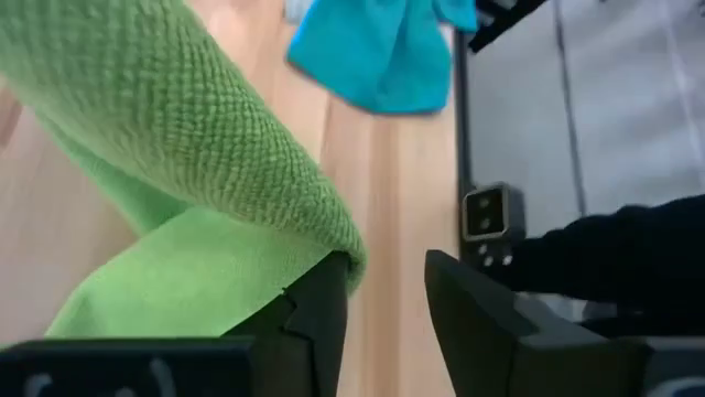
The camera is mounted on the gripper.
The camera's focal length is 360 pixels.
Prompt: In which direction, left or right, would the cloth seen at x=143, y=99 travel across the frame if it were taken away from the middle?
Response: left

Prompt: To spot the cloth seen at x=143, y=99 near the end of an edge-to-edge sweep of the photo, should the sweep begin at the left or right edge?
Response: right

